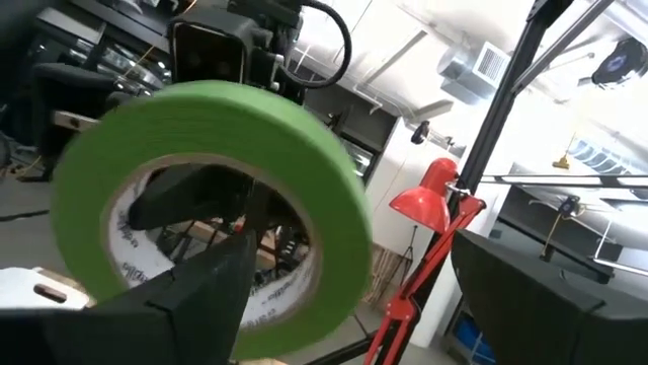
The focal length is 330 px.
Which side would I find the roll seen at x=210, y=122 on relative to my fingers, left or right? left
